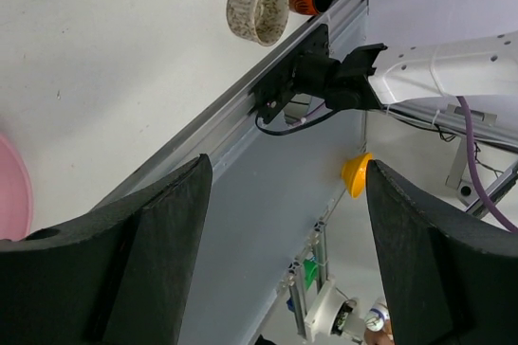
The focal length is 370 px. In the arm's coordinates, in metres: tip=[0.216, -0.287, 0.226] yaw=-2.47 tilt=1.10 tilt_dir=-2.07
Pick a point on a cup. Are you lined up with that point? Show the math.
Cup: pixel (270, 7)
Going straight down, the gripper lands at: (6, 64)
Offset right in the image ≈ 0.278 m
Offset up in the image ≈ -0.018 m, ignoring height (the point only appears above the landing spot because of the viewpoint)
Image right, in the arm's axes = (cos(yaw), sin(yaw)) = (cos(-2.47), sin(-2.47)) = (-0.783, -0.622)
Image up, in the arm's axes = (-sin(yaw), cos(yaw)) = (0.622, -0.783)
Move = offset right * image right + offset up * image up = 0.278 * (-0.783, -0.622) + (-0.018) * (0.622, -0.783) = (-0.229, -0.159) m
Goal = tip + move = (0.216, -0.287) + (-0.229, -0.159) = (-0.013, -0.446) m
Distance to move = sqrt((-0.229)^2 + (-0.159)^2) = 0.279 m
Lined up (within 0.02 m)? 0.279 >= 0.02, so no
